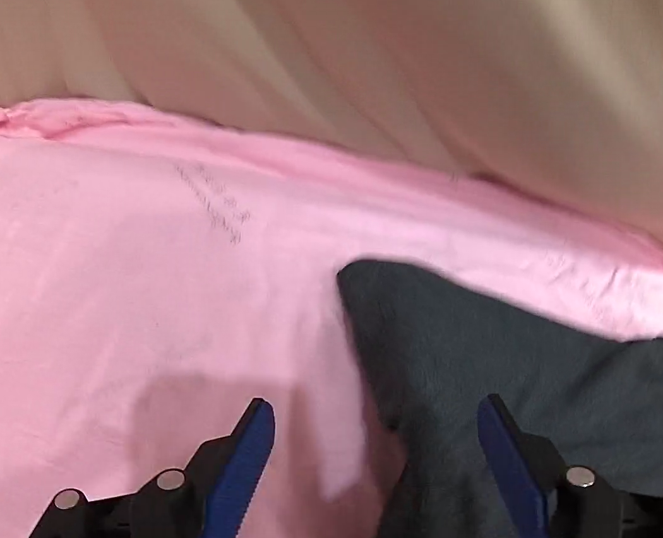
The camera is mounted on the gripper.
- Which has more distance from the camera: the pink sheet near (93, 267) or the surface at (632, 87)? Answer in a sentence.
- It's the pink sheet near (93, 267).
- Depth reading at the surface at (575, 472)? Answer in a sentence.
- I'd say 6.5 centimeters.
- Estimate the extra distance from the camera to the surface at (367, 50) compared with the folded pants near (535, 412). Answer in a sentence.
- My estimate is 3.9 centimeters.
- What is the distance between the camera and the surface at (136, 219)? Tell me briefly.
- About 28.6 centimeters from the camera.
- depth of the surface at (257, 174)
Tell me briefly.
- About 34.2 centimeters from the camera.
